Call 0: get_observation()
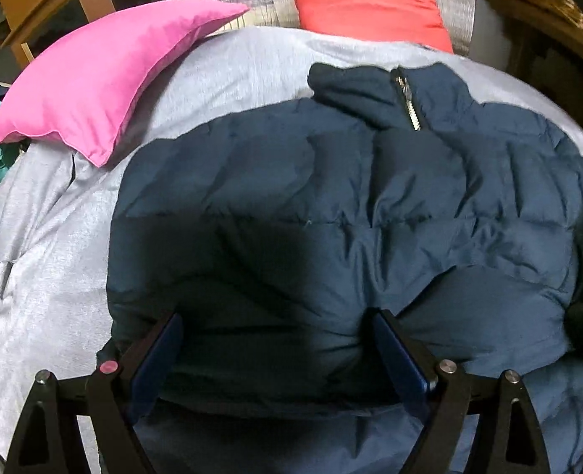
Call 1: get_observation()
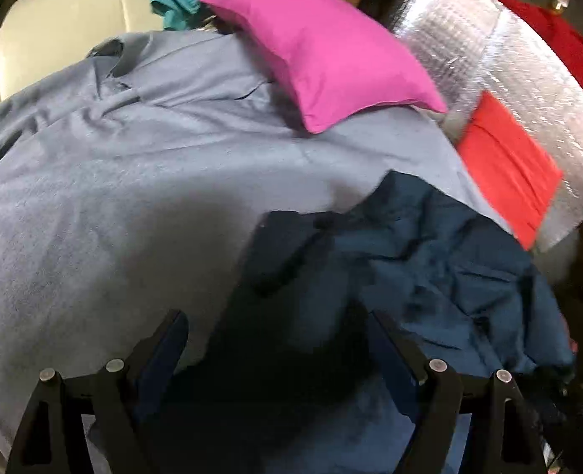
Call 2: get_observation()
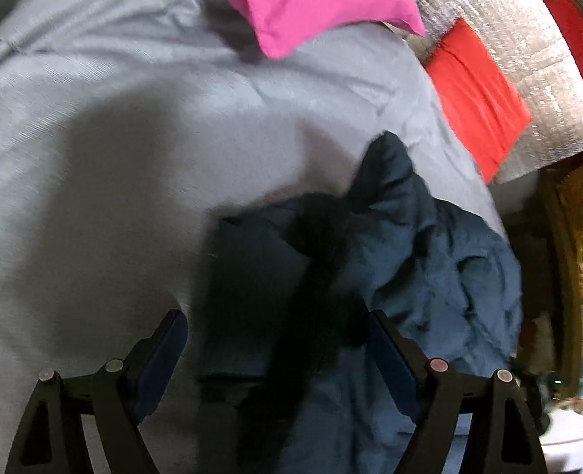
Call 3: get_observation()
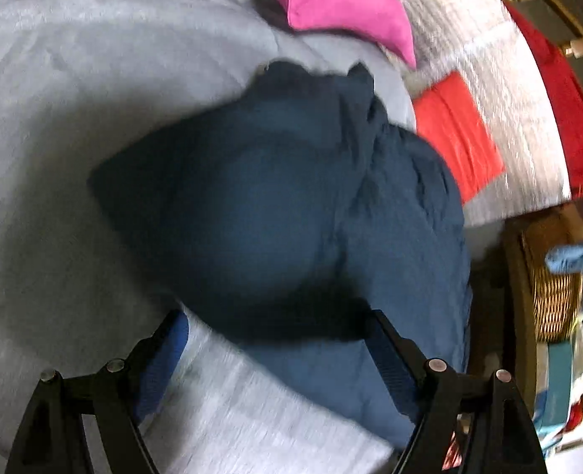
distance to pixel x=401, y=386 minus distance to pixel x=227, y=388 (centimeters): -4.6
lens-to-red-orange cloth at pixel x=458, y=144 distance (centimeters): 63.6
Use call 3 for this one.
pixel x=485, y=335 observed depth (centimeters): 76.9
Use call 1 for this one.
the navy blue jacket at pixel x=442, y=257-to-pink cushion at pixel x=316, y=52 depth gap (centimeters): 9.5
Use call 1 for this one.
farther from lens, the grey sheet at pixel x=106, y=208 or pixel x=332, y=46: pixel x=332, y=46
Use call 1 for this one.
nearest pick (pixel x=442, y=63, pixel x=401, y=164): pixel x=401, y=164
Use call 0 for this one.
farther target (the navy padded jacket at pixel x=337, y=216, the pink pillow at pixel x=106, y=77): pink pillow
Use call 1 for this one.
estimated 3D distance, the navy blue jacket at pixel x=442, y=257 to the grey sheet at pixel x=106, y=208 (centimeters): 26.8
